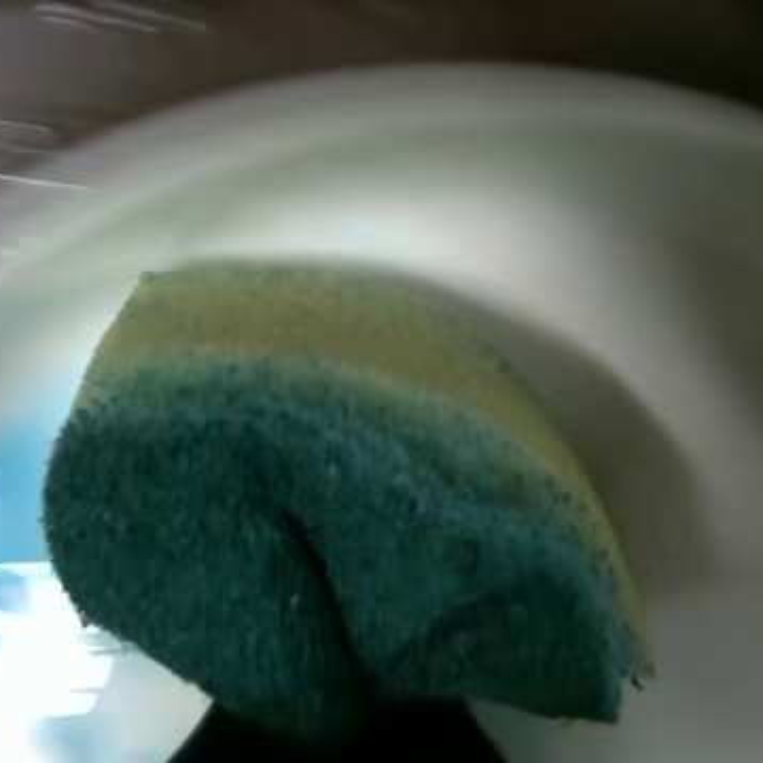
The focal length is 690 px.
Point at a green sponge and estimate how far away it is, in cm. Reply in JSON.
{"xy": [329, 533], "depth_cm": 6.9}
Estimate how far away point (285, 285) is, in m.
0.080
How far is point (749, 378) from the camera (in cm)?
8.7
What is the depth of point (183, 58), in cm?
7.7
